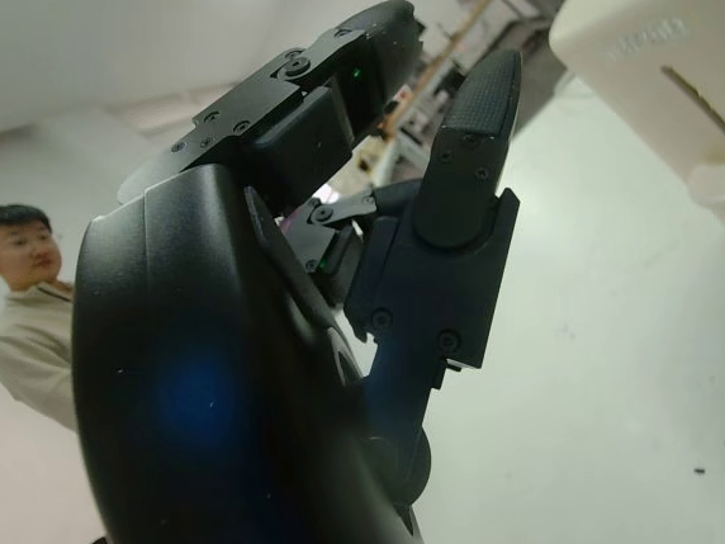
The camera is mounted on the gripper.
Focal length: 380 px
**Question:** Which one's further back, the spot at x=584, y=249 or the spot at x=571, y=365?
A: the spot at x=584, y=249 B: the spot at x=571, y=365
**Answer:** A

**Question:** From the camera's point of view, is the spot at x=629, y=43 or the spot at x=568, y=374 farther away?
A: the spot at x=568, y=374 B: the spot at x=629, y=43
**Answer:** A

**Question:** How far is the spot at x=578, y=312 from me, looking through this camera?
A: 1.108 meters B: 0.279 meters C: 0.556 meters D: 2.210 meters
**Answer:** B

**Question:** does the camera sit more than 0.097 meters from the spot at x=625, y=334
A: Yes B: No
**Answer:** A

**Question:** At what distance from the camera does the spot at x=482, y=435 appear?
A: 0.289 meters B: 0.159 meters
**Answer:** A

